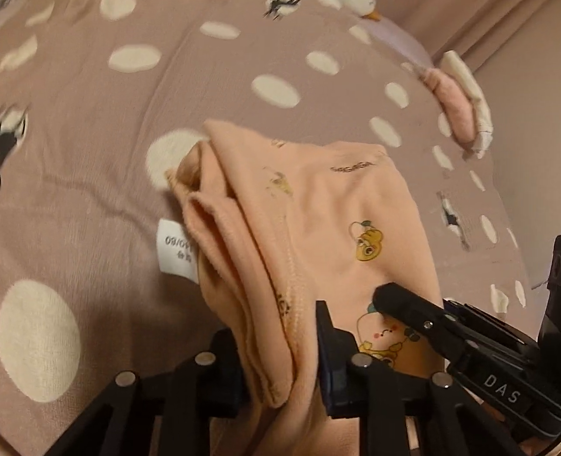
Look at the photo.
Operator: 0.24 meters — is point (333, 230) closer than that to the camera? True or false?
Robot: true
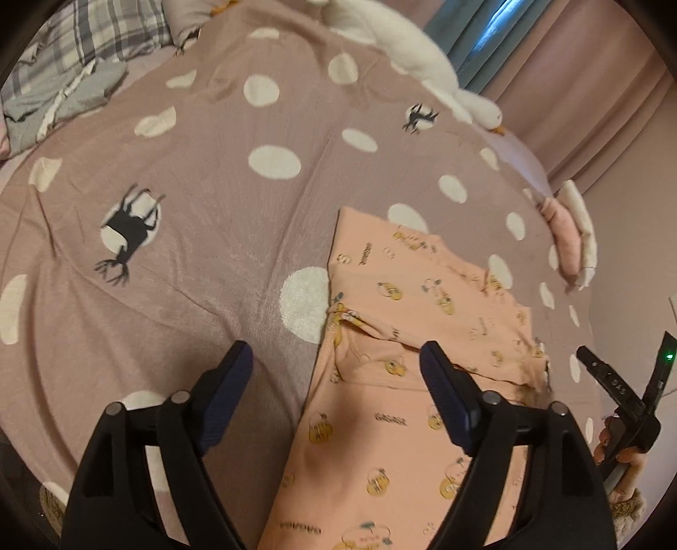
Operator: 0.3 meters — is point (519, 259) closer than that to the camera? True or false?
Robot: false
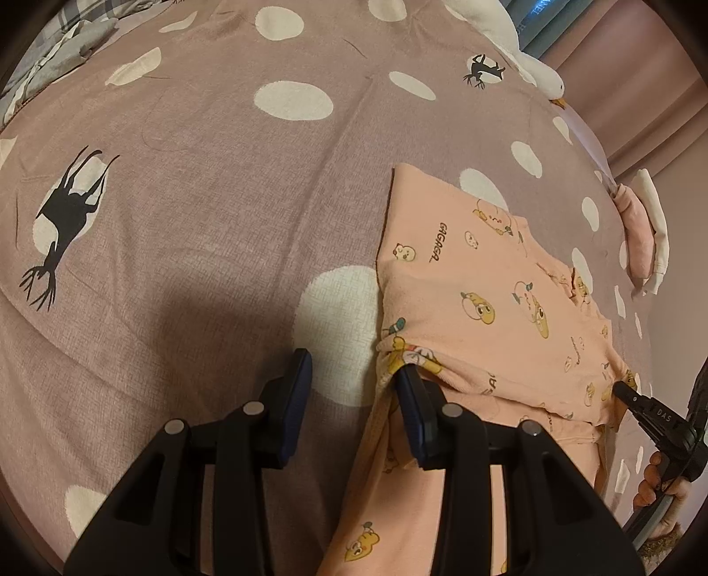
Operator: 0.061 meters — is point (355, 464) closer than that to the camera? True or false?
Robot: false
